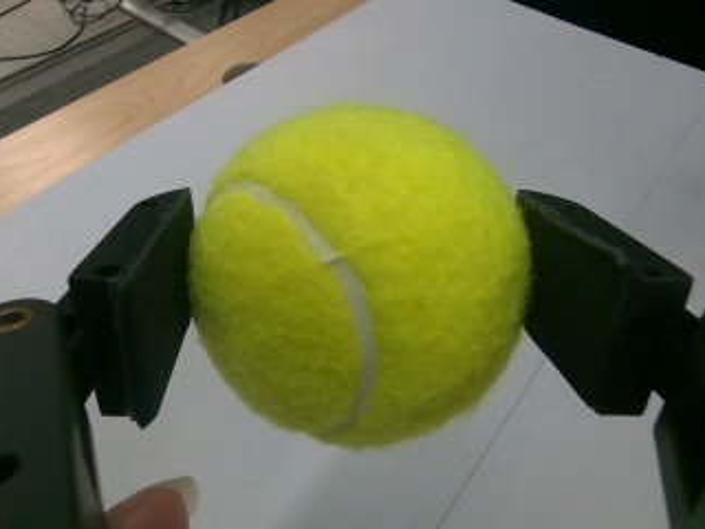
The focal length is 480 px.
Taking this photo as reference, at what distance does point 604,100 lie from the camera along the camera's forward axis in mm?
399

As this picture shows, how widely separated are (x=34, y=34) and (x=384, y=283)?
214.2 centimetres

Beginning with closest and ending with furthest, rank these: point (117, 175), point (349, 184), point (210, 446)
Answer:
point (349, 184) → point (210, 446) → point (117, 175)

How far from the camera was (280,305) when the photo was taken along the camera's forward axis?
0.271 ft

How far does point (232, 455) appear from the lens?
0.687 ft

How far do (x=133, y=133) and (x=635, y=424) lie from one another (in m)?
0.384

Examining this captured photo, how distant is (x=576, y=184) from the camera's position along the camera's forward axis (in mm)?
337

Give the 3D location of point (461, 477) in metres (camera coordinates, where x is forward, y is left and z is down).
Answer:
(0.214, -0.048, 0.094)

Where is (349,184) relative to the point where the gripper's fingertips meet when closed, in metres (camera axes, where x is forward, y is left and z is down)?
(-0.025, -0.002, -0.009)

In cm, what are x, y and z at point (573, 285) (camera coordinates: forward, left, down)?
(9.2, -4.1, 0.4)

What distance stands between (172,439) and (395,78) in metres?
0.322

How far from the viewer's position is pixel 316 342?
8.3cm

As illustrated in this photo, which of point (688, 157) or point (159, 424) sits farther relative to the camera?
point (688, 157)

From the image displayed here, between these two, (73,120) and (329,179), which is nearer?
(329,179)

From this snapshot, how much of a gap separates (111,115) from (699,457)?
42.6 cm

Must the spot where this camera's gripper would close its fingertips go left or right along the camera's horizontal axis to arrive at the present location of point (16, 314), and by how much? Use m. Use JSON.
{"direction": "left", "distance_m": 0.051}

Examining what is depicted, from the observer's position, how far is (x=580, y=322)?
0.090 meters

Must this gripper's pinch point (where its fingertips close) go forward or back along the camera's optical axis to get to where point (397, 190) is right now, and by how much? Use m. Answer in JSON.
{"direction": "back", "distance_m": 0.025}

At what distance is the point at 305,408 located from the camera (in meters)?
0.089

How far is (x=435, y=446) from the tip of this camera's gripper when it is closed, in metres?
0.149

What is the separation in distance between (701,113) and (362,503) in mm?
401

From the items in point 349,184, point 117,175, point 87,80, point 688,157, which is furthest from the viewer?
point 87,80

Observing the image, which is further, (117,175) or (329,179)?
(117,175)

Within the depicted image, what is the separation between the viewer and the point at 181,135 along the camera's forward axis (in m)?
0.341

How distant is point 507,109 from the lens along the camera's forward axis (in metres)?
0.384

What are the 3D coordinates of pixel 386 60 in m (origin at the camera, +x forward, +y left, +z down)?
(0.415, -0.029, -0.176)

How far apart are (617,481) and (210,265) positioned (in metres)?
0.217
